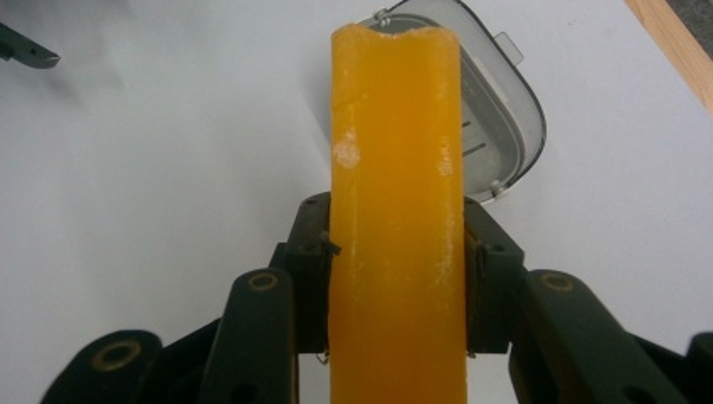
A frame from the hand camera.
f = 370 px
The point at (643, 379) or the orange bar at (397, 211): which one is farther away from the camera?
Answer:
The orange bar at (397, 211)
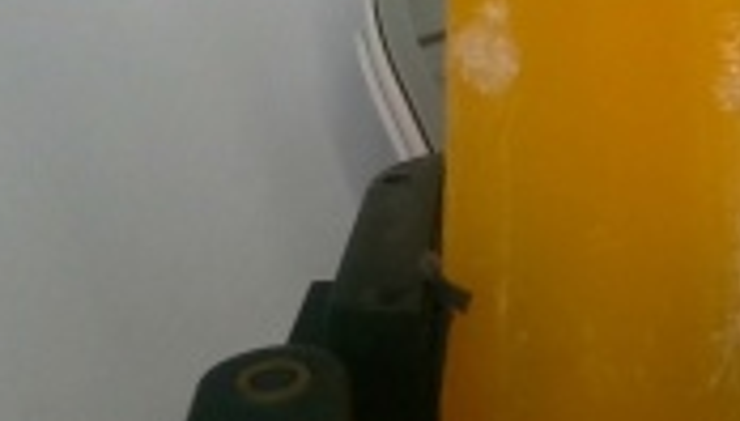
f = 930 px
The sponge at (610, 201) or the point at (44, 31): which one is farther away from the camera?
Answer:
The point at (44, 31)
